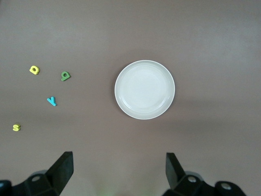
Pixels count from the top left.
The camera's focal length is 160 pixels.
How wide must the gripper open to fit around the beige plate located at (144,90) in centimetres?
20.0 cm.
